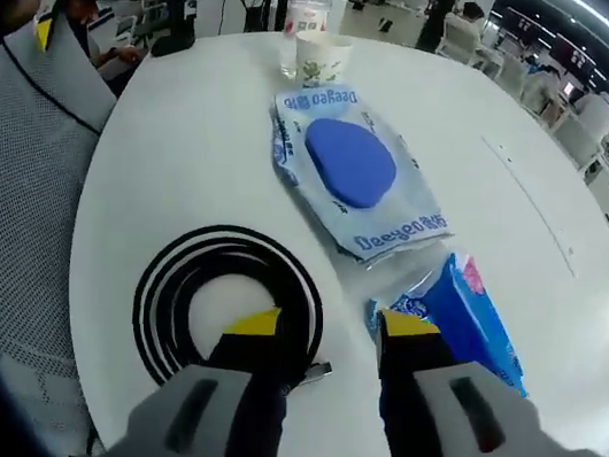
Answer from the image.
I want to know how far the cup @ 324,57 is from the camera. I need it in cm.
About 22.5cm.
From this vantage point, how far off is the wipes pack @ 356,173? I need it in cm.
About 20.2cm.
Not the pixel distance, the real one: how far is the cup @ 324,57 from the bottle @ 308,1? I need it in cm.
9.8cm or so.
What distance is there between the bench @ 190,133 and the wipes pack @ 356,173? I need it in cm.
It's about 17.7cm.
